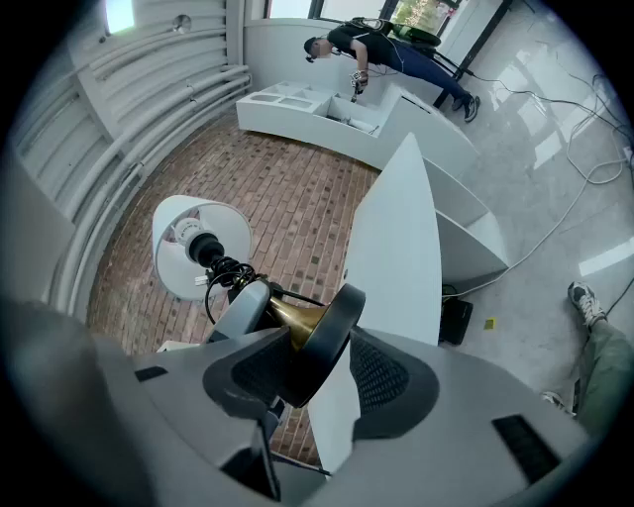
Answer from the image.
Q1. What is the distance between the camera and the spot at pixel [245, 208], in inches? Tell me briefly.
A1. It's 33.9 inches away.

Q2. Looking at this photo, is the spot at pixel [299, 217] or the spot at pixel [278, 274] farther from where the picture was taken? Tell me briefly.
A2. The spot at pixel [299, 217].

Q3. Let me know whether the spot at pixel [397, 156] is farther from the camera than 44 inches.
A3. nope

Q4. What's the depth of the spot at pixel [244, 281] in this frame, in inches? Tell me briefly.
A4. Somewhere near 6.7 inches.

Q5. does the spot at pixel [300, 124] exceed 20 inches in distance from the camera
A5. yep

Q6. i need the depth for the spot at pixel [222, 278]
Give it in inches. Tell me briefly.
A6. 6.9 inches.

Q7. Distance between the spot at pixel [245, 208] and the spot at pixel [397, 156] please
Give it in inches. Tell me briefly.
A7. approx 34.7 inches

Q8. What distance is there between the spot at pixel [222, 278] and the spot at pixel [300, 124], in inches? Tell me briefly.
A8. About 51.2 inches apart.

